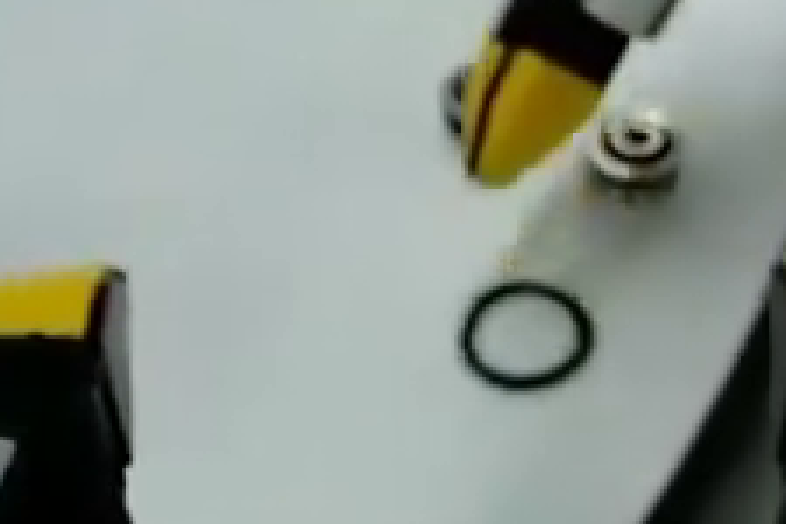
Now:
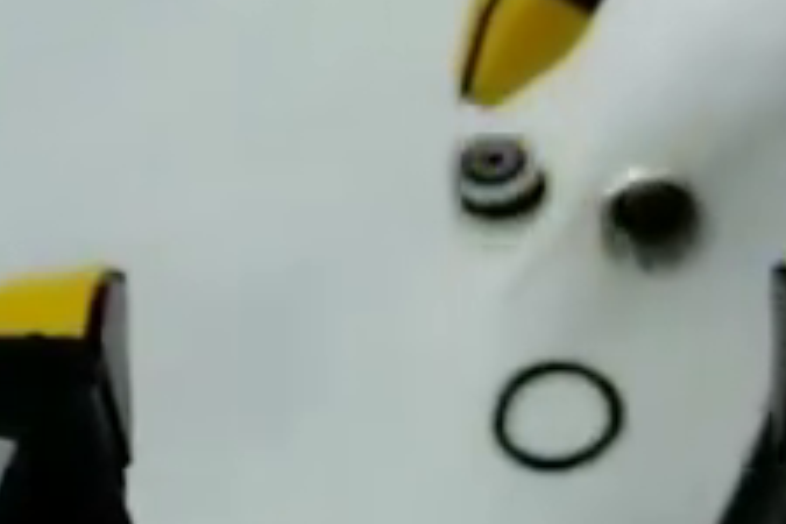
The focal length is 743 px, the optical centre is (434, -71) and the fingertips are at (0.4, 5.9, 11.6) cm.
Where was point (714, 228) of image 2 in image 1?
[696, 177]
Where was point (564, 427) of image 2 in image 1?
[533, 347]
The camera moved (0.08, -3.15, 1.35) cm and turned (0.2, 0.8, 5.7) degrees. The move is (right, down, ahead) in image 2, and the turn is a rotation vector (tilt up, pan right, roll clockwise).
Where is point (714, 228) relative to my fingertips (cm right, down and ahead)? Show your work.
In image 1: (696, 177)
Lens distortion: too large to triangulate
Depth by eye ~ 28.4 cm
Right of the camera ~ 12.0 cm
Down from the camera ~ 12.8 cm
Offset = (right, down, depth) - fingertips = (12.0, 12.8, 28.4) - (0.4, 5.9, 11.6) = (11.6, 6.9, 16.8) cm
If I closed now, would that point be between the fingertips? no
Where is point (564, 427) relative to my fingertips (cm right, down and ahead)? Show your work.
In image 1: (533, 347)
Lens distortion: too large to triangulate
Depth by eye ~ 22.0 cm
Right of the camera ~ 4.6 cm
Down from the camera ~ 17.9 cm
Offset = (right, down, depth) - fingertips = (4.6, 17.9, 22.0) - (0.4, 5.9, 11.6) = (4.2, 12.0, 10.4) cm
If I closed now, would that point be between the fingertips? no
